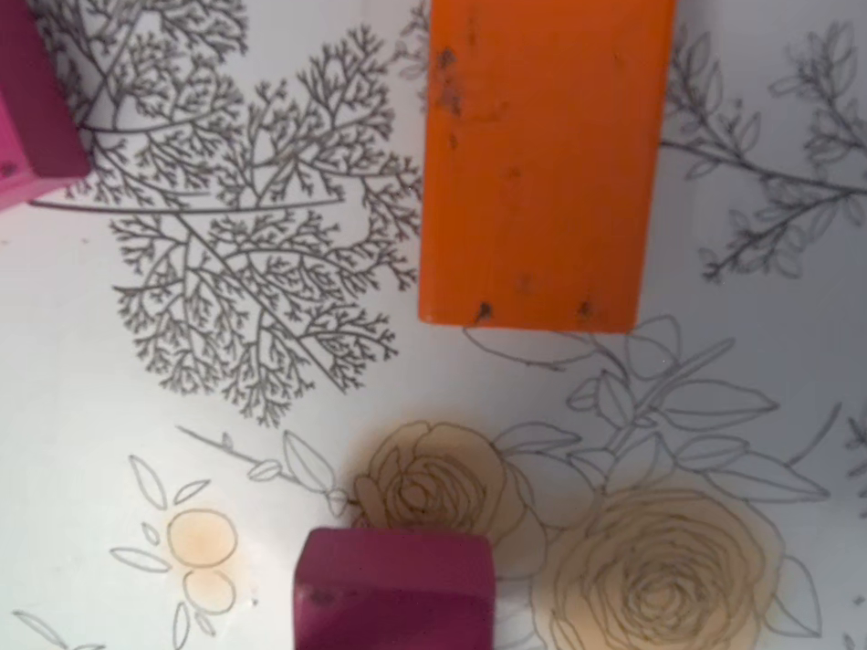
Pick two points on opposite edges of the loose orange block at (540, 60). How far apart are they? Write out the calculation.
True size ≈ 2.9 cm
Opposite edges: (429, 55), (668, 66)
Size in the image = √((668 − 429)² + (66 − 55)²) = 239 px
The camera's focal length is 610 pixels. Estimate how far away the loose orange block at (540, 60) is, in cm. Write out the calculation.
Depth = focal length × true size / size in the image = 610 × 2.9 / 239 = 7.4 cm
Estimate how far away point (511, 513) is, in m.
0.105
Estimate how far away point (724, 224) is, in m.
0.091
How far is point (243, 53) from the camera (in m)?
0.091
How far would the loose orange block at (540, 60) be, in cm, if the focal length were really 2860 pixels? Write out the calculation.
Depth = focal length × true size / size in the image = 2860 × 2.9 / 239 = 34.7 cm
